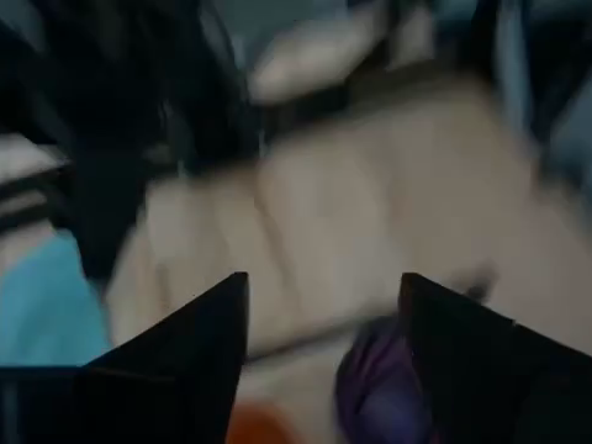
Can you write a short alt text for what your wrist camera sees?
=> A dim, blurry view past two dark gripper fingers toward a pale tan surface, with purple, orange and light-blue shapes near the edges.
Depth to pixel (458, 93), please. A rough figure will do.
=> Pixel (458, 93) sits 21 in from the camera.
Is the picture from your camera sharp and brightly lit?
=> No, it's dark and heavily blurred.
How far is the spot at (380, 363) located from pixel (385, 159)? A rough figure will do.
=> The direct distance between the spot at (380, 363) and pixel (385, 159) works out to 13 in.
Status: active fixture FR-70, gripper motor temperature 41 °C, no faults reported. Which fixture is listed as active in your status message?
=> The active fixture is FR-70.
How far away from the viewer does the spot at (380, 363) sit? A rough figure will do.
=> The distance between the camera and the spot at (380, 363) comes out to 8 in.
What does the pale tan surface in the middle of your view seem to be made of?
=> It looks like it could be wood, though the blur makes that hard to confirm.
